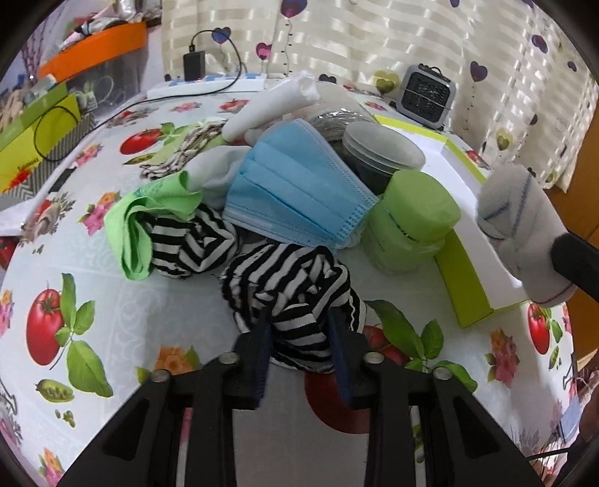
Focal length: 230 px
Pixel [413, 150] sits 162 mm from the camera.
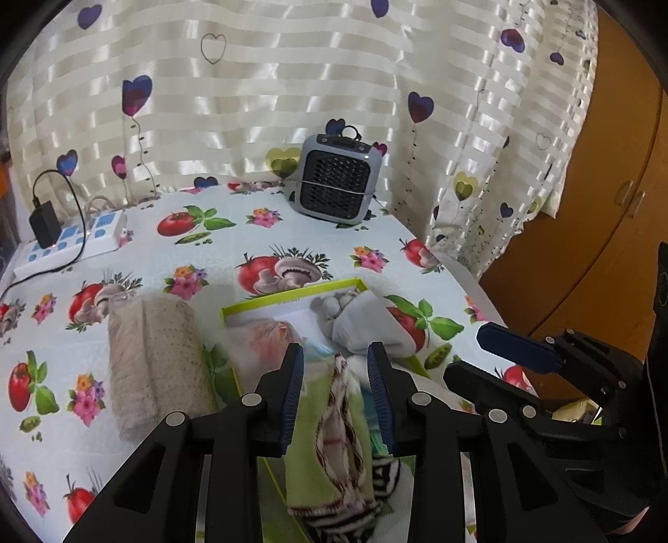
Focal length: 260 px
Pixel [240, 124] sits 350 mm from the camera.
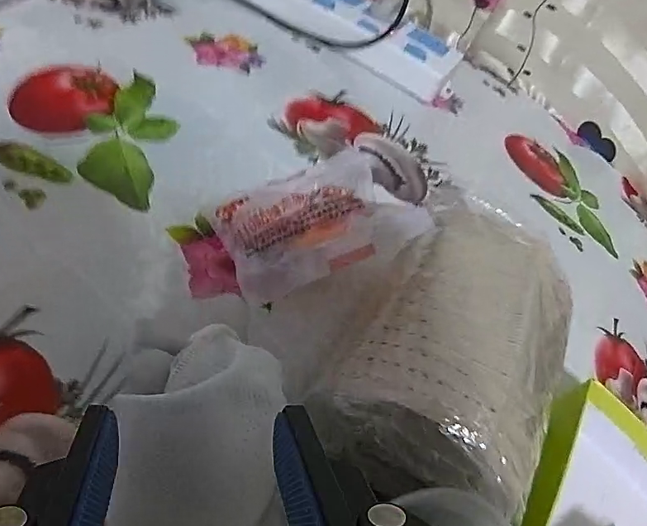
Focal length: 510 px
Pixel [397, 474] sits 145 mm from the camera.
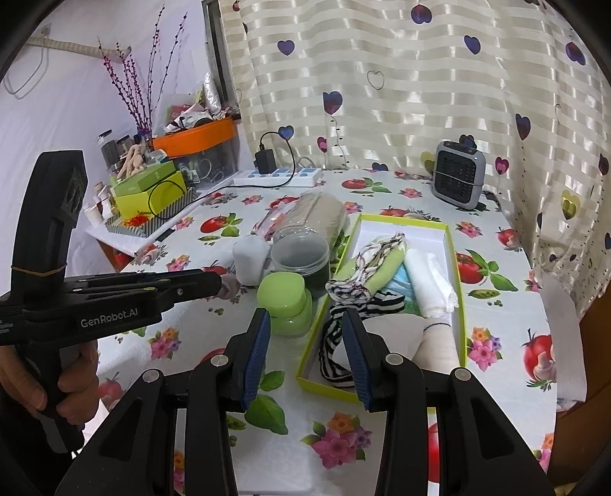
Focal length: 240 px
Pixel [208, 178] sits 714 mm from the camera.
